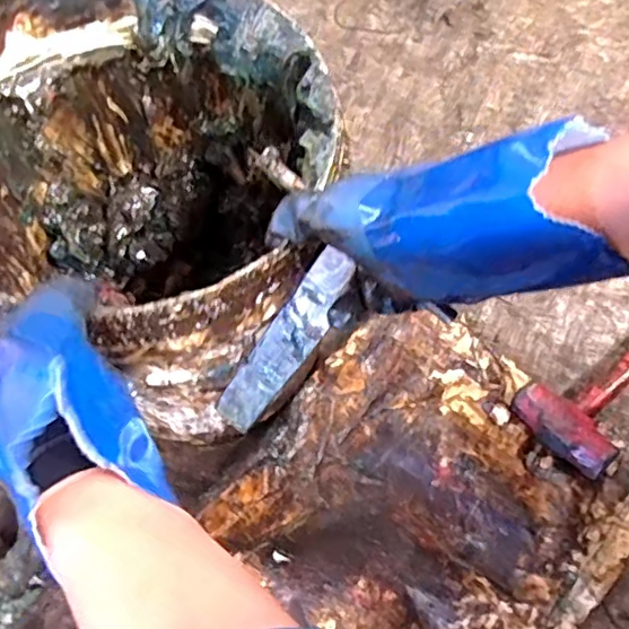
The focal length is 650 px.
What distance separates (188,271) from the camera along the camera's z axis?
27.39 inches

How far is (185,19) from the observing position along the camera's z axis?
1.757ft

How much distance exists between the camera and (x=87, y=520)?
0.810ft

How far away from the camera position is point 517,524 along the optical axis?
1.962 ft

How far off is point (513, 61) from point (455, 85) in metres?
0.084

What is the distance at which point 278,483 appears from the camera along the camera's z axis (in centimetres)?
63.4

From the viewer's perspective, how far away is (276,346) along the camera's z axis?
481 millimetres

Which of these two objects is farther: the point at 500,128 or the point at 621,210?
the point at 500,128

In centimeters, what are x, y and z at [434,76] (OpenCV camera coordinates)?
(15.7, -31.1, 88.1)

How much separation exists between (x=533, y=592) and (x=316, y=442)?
0.812 feet

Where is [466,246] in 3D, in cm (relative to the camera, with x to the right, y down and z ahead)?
(7.6, -3.3, 32.8)

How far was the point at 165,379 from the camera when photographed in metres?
0.490

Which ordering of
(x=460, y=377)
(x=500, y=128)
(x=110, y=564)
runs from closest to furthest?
(x=110, y=564)
(x=460, y=377)
(x=500, y=128)

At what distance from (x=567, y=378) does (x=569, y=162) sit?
436 mm

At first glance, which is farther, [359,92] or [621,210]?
[359,92]

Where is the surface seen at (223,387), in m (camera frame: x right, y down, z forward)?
(-0.076, 0.061, 0.532)

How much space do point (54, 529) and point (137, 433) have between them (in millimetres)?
65

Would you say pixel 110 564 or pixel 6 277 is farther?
pixel 6 277

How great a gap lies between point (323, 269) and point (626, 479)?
0.421 meters

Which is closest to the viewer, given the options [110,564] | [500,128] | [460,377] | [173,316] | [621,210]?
[110,564]

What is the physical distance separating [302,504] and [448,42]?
648 mm

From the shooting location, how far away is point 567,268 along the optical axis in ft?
1.075

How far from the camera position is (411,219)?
0.329 meters
